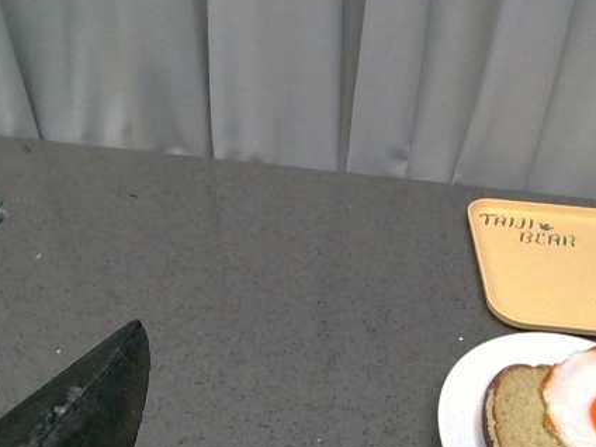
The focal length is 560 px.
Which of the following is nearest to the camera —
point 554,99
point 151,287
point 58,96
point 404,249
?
point 151,287

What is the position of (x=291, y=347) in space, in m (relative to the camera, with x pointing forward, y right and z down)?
(0.479, -0.005, 0.106)

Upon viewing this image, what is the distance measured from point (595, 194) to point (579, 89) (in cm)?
15.1

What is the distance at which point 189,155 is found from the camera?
2.637 feet

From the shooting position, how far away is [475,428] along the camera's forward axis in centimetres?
38.9

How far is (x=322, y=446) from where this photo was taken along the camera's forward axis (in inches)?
15.55

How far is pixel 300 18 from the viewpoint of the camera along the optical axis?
26.00 inches

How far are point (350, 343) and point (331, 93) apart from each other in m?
0.345

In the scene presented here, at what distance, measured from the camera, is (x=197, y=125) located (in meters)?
0.784

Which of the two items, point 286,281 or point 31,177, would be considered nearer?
point 286,281

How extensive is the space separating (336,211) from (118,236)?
0.250 meters

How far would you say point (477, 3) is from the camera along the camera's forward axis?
0.621m

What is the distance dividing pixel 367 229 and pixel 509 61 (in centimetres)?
25.1

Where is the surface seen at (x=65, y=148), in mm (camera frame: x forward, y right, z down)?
(812, -328, -106)

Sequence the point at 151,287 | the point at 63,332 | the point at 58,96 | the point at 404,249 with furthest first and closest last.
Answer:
the point at 58,96, the point at 404,249, the point at 151,287, the point at 63,332

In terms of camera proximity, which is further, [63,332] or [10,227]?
[10,227]

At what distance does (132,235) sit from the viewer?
0.624 metres

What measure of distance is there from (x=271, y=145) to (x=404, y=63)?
0.681ft

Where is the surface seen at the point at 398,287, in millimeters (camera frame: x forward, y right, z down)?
(556, 101, 64)

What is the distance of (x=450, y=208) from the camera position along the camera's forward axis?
0.693 metres

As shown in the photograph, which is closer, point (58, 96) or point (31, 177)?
point (31, 177)

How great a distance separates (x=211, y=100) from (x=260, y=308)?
0.336 m

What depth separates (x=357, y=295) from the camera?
0.543 m
